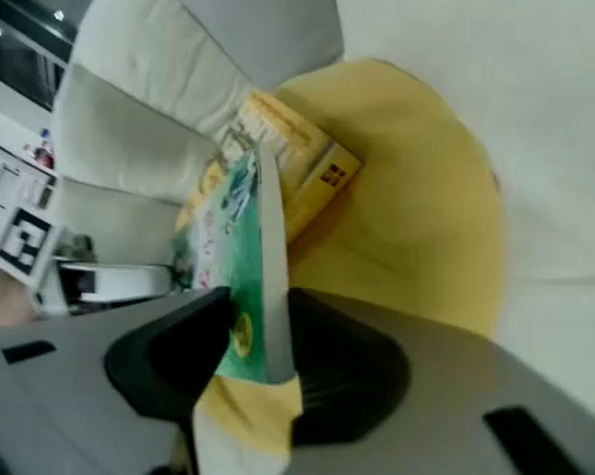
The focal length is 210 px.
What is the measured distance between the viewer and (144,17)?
131 millimetres

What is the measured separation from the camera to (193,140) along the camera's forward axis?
280 millimetres

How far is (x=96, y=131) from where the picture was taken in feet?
0.693

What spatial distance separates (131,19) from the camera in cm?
12.8

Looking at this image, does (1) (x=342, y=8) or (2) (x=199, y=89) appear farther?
(2) (x=199, y=89)

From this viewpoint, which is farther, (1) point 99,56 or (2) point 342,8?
(1) point 99,56

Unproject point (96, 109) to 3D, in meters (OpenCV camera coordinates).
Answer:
(-0.325, -0.195, 0.196)

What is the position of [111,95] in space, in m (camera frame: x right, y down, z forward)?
(-0.295, -0.216, 0.197)

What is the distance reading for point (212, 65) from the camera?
20.2 centimetres

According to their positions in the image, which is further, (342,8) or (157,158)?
(157,158)

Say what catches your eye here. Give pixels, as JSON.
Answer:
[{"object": "yellow book", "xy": [300, 153]}]

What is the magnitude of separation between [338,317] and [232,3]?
309 mm

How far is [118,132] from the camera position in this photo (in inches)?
8.95

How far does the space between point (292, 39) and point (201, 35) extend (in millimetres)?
127

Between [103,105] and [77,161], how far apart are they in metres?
0.116

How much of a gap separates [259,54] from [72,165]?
1.244 feet

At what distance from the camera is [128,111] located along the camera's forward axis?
0.219 metres

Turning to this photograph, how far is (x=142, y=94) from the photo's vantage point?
211 mm
